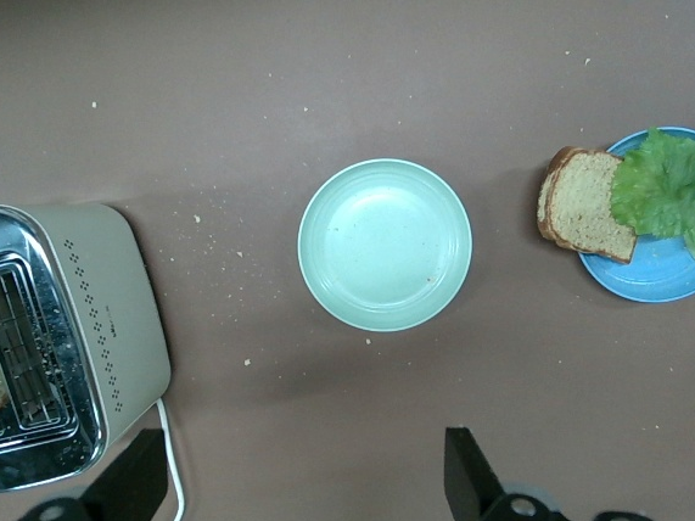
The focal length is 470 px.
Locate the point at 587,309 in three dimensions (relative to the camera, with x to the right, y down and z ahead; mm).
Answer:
(289, 59, 572)

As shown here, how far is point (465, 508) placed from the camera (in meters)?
0.124

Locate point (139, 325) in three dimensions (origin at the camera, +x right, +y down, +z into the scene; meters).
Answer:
(-0.225, 0.070, 0.503)

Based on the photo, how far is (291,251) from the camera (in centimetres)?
56.2

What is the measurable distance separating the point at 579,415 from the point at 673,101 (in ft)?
1.270

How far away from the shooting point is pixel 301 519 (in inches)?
23.77

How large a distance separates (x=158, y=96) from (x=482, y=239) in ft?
1.357

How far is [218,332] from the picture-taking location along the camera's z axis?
57.4 centimetres

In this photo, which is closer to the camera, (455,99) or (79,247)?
(79,247)

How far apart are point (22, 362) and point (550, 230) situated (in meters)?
0.515

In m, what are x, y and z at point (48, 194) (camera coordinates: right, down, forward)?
(-0.359, -0.080, 0.553)

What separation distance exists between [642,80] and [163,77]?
0.549 m

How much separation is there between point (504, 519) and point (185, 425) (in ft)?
1.848

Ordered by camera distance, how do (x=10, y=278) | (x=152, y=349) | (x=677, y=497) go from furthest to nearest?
(x=677, y=497) > (x=152, y=349) > (x=10, y=278)

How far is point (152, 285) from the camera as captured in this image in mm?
566

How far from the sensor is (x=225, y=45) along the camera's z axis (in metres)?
0.533

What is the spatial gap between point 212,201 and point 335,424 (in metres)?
0.312

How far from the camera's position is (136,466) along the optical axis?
0.127 metres

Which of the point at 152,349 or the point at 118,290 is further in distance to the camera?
the point at 152,349

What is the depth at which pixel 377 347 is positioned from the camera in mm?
577

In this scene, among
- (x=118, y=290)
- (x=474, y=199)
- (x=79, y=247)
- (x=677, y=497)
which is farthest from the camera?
(x=677, y=497)

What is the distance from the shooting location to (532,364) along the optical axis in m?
0.580
